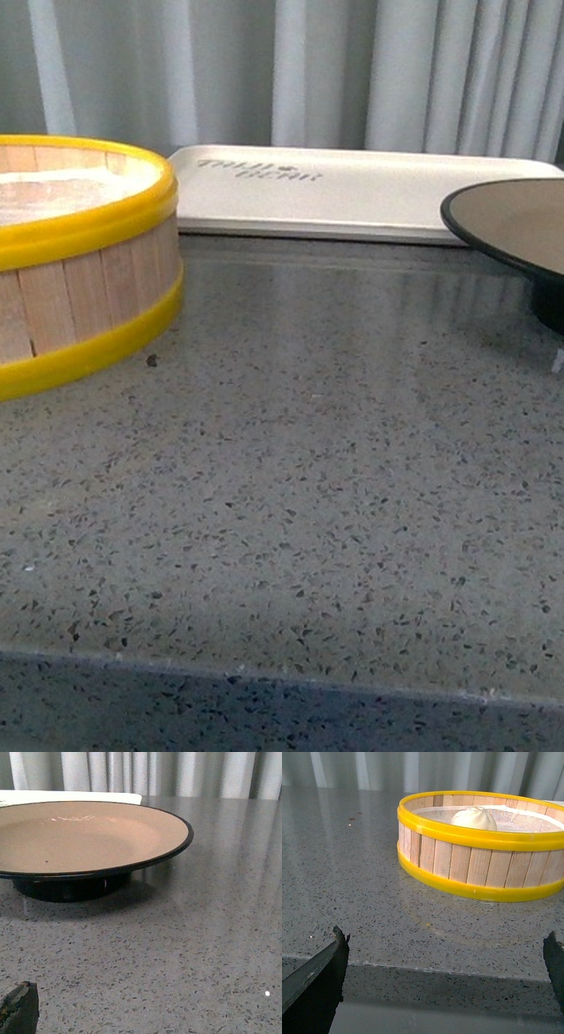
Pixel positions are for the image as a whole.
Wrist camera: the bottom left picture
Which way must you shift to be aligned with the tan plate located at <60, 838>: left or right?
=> left
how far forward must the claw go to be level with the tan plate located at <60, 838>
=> 26.9 centimeters
